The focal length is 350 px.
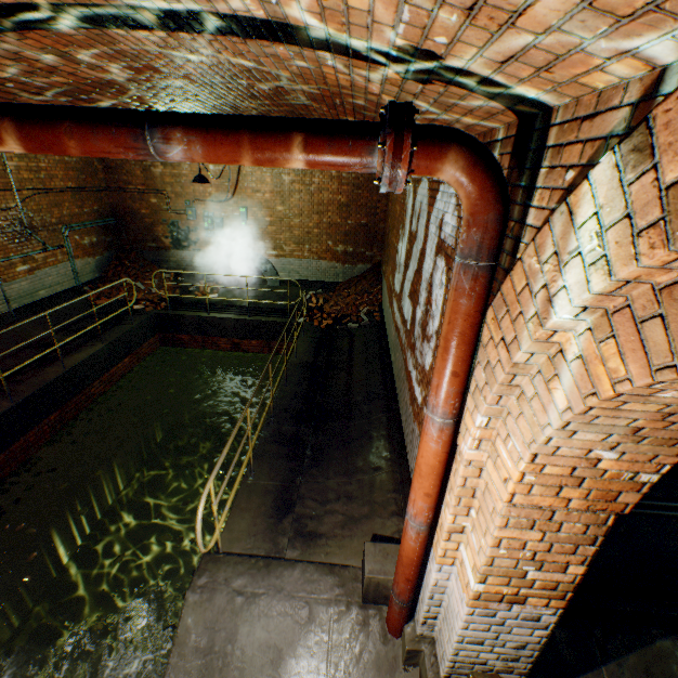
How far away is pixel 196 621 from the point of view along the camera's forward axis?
3.33 metres

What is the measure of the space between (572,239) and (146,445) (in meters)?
12.4

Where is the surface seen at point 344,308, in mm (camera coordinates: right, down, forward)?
(191, -1004, 11224)

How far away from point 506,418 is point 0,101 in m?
4.59

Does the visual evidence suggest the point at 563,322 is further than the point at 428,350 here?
No

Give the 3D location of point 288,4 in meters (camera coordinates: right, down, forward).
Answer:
(-0.20, -1.35, 1.39)

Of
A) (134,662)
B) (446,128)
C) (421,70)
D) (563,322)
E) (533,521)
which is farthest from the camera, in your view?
(134,662)

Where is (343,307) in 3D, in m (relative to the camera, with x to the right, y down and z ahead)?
(0.16, -1.04, 11.26)

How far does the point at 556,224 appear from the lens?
52.8 inches

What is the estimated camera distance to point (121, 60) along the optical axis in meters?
2.41

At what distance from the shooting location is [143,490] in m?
10.2

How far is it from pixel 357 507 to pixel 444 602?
1694 millimetres

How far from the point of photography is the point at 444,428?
7.31 ft

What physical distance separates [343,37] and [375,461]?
187 inches

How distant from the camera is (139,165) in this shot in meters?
11.1

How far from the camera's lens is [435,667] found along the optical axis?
116 inches

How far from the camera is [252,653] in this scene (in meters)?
3.20

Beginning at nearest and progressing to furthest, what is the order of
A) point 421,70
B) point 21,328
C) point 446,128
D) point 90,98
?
point 446,128
point 421,70
point 90,98
point 21,328

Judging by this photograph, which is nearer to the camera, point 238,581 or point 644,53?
point 644,53

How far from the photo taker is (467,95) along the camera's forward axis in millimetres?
1897

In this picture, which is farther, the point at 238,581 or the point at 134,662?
the point at 134,662

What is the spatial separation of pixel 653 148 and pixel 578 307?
1.68ft

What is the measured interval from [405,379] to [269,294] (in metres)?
7.90
